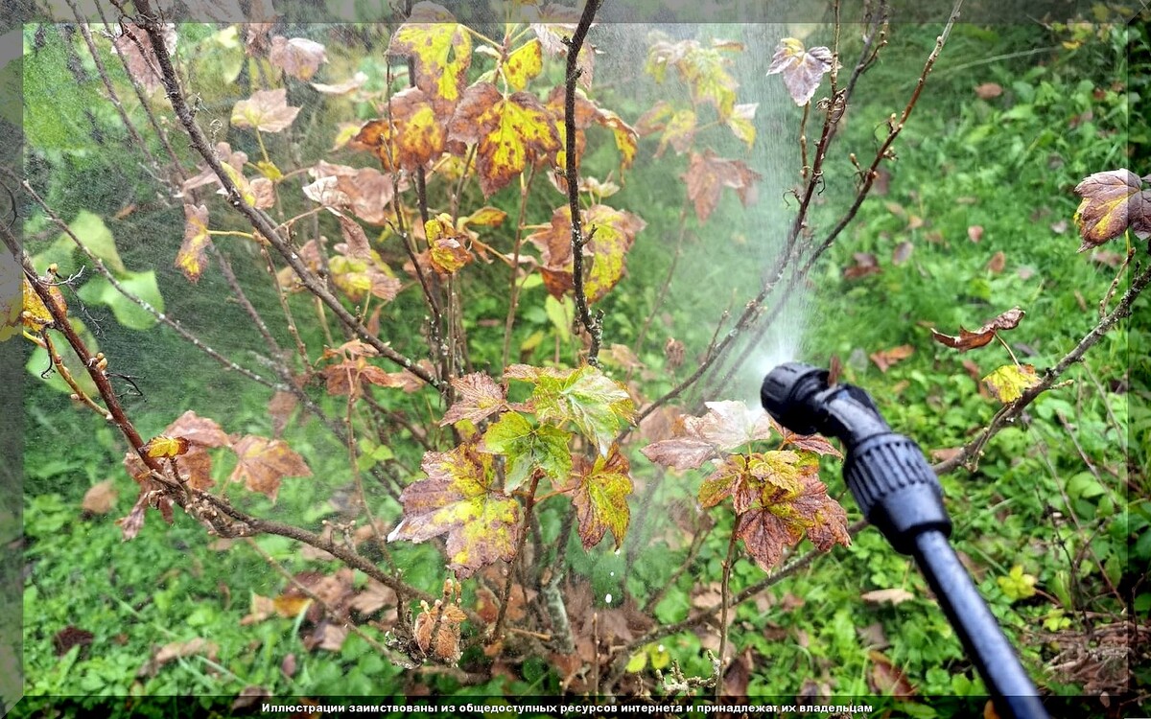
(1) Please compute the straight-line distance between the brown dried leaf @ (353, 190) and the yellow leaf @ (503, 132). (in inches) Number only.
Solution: 4.9
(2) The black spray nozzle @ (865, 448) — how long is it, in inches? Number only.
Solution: 3.7
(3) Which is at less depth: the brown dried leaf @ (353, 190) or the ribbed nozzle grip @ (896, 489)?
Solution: ribbed nozzle grip
